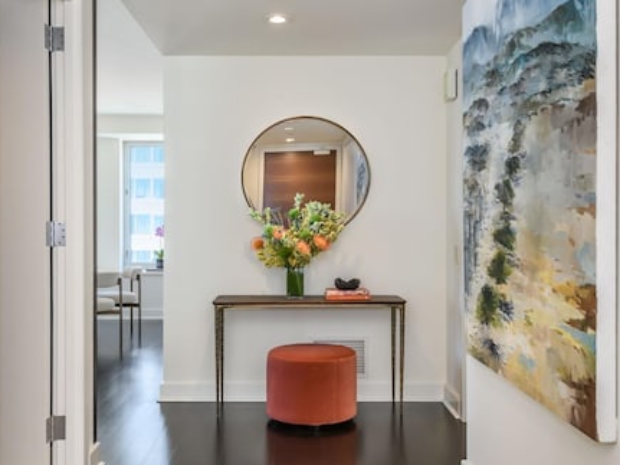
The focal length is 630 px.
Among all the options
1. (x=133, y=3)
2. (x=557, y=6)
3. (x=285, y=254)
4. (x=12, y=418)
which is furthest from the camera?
(x=285, y=254)

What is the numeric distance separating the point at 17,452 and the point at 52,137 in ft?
4.71

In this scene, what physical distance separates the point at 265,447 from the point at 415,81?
8.76ft

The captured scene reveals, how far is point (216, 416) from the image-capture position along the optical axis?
13.4 ft

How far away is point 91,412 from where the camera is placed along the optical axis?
3051mm

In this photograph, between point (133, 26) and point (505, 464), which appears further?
point (133, 26)

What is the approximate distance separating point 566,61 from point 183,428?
307 cm

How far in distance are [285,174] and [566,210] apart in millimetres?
3001

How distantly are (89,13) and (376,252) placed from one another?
2.46m

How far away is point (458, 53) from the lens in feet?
13.7

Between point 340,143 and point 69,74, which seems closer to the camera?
point 69,74

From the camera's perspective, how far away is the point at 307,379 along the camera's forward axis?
12.4ft

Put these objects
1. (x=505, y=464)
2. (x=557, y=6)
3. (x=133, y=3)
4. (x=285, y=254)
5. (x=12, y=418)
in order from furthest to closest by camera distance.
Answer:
(x=285, y=254)
(x=133, y=3)
(x=12, y=418)
(x=505, y=464)
(x=557, y=6)

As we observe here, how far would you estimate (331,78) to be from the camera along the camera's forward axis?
451 centimetres

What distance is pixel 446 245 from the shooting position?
4506 mm

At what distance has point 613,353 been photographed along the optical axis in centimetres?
149

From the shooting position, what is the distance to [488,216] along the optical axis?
242 cm

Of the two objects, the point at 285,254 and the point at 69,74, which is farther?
the point at 285,254

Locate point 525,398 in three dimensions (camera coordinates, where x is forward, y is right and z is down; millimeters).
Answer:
(2125, 718, 551)

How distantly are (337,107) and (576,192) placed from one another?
3062mm

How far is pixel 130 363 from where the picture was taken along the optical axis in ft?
18.8

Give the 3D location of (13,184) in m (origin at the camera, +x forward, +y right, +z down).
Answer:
(2.84, -1.34, -0.21)

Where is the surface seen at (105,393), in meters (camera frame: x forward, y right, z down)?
(4.66, -1.51, 1.19)
